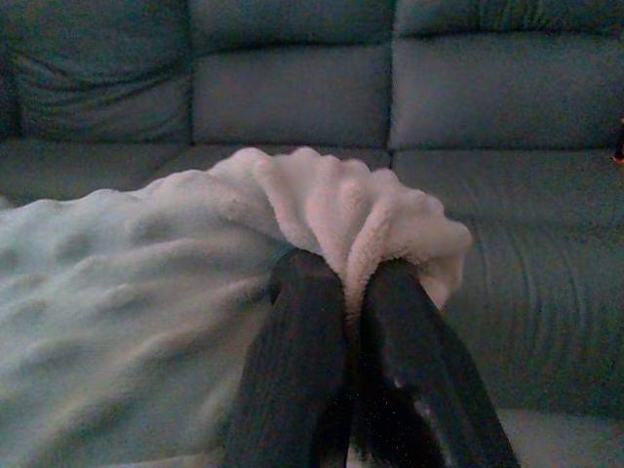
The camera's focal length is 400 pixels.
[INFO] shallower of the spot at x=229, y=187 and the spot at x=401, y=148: The spot at x=229, y=187.
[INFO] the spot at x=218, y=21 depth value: 98.1 centimetres.
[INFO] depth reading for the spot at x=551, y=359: 58.5 centimetres.
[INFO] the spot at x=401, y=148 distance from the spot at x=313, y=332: 97.8 centimetres.
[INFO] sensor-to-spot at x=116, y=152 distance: 101.9 centimetres.
